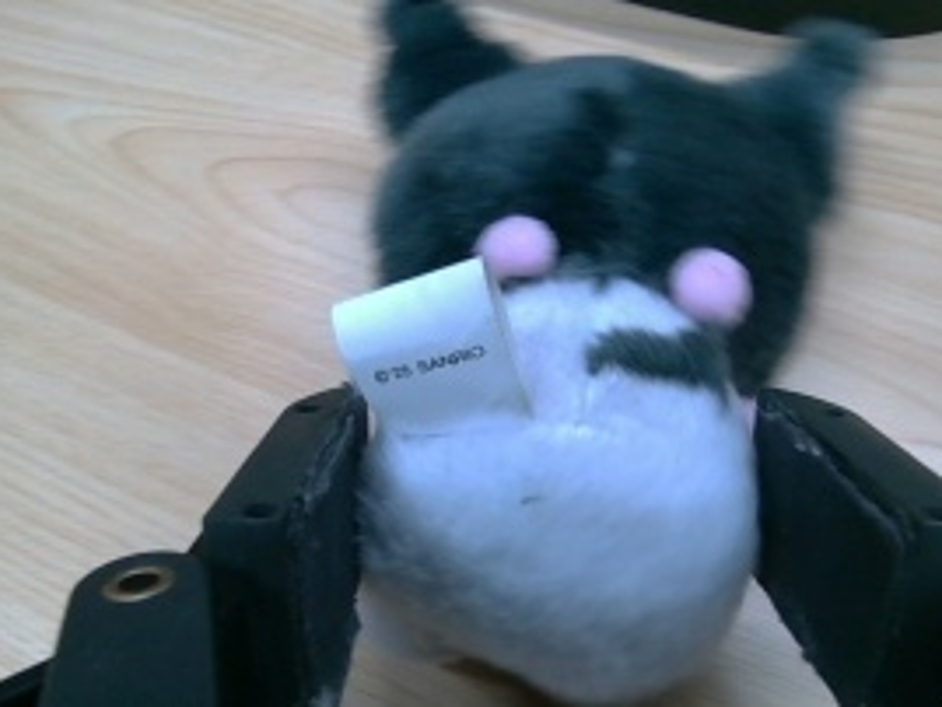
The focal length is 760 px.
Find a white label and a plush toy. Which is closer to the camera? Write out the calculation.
White label: pixel (418, 383), depth ≈ 8.1 cm
Plush toy: pixel (628, 180), depth ≈ 10.9 cm
Depths: 8.1 < 10.9
Closer to the camera: white label
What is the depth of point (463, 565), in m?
0.081
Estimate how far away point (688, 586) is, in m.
0.080
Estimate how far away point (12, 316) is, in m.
0.163
